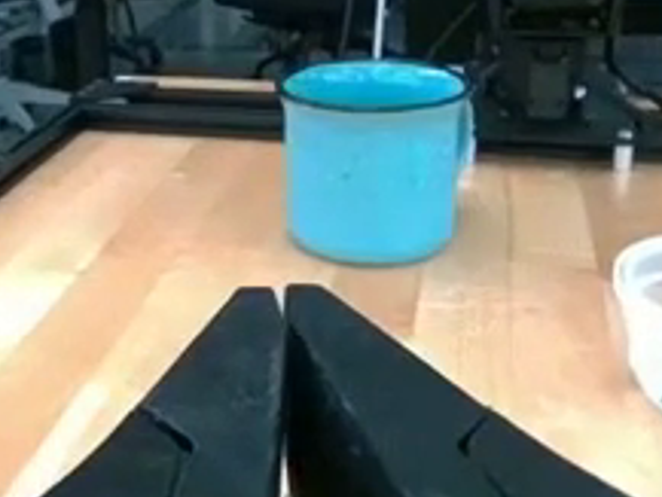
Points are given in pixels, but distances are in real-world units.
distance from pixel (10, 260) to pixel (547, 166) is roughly 388 millimetres
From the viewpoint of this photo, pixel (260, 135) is 782 millimetres away.
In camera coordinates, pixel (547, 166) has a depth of 740 millimetres.
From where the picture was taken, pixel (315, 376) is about 87 millimetres away.
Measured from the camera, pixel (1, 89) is 3282 millimetres away.
